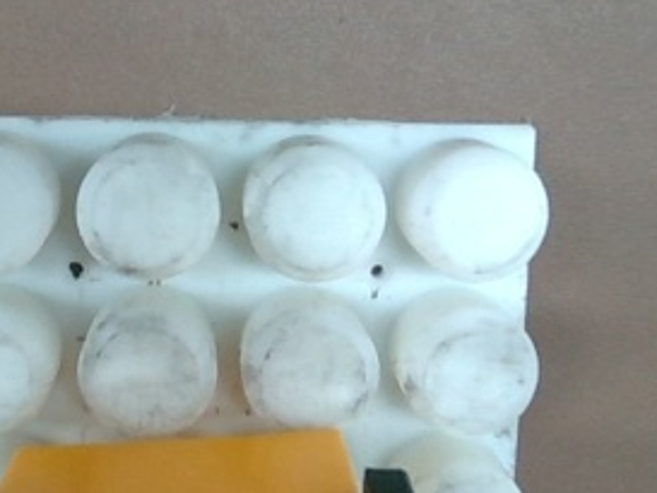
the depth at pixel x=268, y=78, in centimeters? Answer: around 19.5 cm
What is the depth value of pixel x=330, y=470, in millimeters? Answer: around 160 mm
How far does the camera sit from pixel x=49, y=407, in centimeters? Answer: around 19.1 cm
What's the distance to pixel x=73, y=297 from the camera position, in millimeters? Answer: around 191 mm
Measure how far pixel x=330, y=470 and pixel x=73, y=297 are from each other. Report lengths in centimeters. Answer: around 6.7 cm
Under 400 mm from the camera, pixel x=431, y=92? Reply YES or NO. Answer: YES
